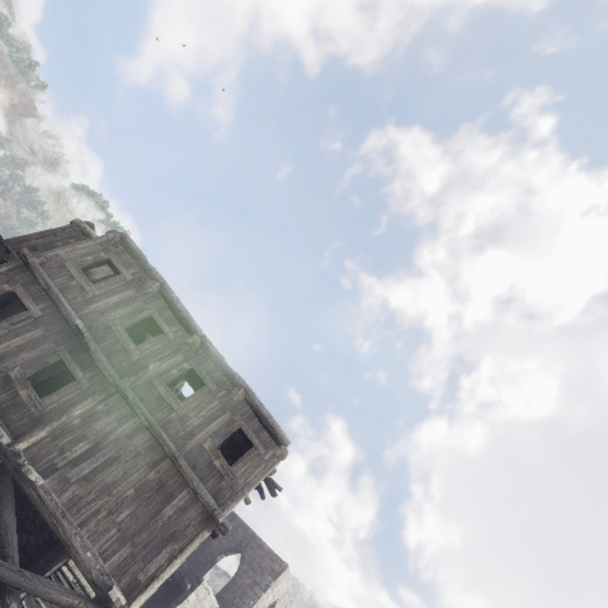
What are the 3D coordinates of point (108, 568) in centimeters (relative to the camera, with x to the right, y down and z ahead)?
(-462, 623, 913)

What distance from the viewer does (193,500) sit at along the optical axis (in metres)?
10.5

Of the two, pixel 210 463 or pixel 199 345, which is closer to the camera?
pixel 210 463

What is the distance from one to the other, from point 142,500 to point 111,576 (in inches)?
67.1

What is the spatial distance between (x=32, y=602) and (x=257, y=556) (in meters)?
12.4

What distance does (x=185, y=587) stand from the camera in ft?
66.3

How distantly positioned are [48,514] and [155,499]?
7.67ft

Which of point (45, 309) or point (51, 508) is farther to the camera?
point (45, 309)

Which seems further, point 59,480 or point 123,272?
point 123,272

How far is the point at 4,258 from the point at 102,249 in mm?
3435

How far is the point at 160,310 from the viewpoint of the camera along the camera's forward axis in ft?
42.4

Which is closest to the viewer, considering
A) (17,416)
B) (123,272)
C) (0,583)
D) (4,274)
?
(0,583)

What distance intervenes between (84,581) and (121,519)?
31.4 metres

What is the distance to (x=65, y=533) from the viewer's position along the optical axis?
29.6 feet

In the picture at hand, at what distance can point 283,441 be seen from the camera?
40.4ft

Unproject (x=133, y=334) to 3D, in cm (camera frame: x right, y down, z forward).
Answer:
(-608, 114, 1433)

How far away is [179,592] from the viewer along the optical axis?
24181 mm

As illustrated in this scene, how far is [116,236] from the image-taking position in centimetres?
1343

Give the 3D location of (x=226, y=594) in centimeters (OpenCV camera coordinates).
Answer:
(-487, 1806, 2399)

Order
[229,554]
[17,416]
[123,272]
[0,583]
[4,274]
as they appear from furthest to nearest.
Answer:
1. [229,554]
2. [123,272]
3. [4,274]
4. [17,416]
5. [0,583]

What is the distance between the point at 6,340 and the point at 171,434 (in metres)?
4.93

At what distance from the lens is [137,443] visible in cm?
1063

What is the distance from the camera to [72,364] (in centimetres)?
1087
